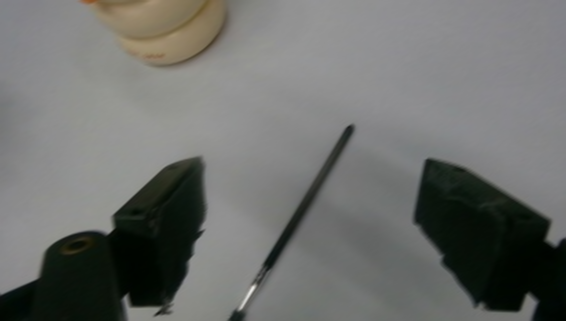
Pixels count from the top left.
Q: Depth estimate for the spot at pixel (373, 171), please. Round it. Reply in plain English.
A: About 21 centimetres from the camera.
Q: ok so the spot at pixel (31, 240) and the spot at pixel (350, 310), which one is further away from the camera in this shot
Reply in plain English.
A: The spot at pixel (31, 240) is deeper.
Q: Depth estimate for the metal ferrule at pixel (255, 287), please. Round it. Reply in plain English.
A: About 19 centimetres.
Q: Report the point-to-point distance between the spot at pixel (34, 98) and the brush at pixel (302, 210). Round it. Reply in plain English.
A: It comes to 27 centimetres.
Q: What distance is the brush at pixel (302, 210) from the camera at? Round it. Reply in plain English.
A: Estimated at 20 centimetres.
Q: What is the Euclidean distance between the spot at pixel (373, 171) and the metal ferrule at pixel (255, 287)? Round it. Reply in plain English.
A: roughly 11 centimetres
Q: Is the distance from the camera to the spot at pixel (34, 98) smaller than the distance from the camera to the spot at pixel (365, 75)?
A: No
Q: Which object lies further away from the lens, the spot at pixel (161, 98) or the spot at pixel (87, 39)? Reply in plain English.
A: That's the spot at pixel (87, 39).
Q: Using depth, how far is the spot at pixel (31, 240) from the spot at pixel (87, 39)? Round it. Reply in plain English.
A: That's roughly 20 centimetres.
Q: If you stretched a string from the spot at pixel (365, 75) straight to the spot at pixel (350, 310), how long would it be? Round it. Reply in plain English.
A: About 17 centimetres.
